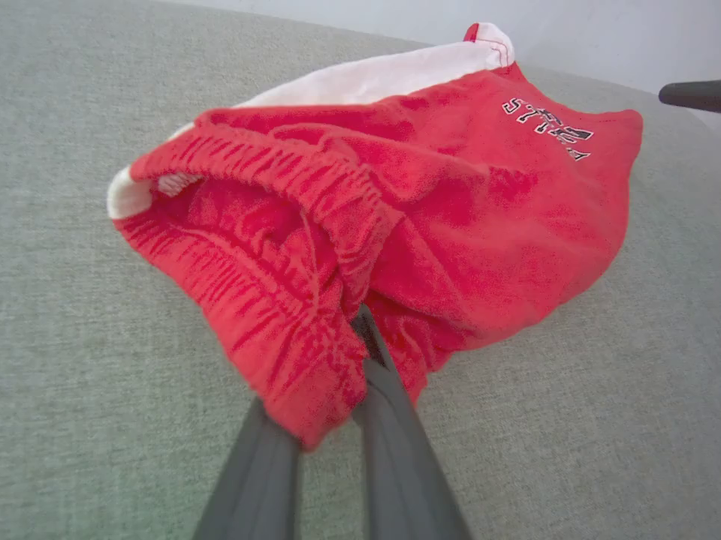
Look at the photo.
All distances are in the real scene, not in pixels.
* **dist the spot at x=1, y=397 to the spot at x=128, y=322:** 1.5 in
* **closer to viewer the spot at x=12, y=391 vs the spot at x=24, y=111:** The spot at x=12, y=391
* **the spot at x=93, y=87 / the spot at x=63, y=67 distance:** 0.9 in
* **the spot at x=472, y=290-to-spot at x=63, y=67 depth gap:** 1.4 in
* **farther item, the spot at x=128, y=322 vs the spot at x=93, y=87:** The spot at x=93, y=87
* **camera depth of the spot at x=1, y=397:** 3.9 in
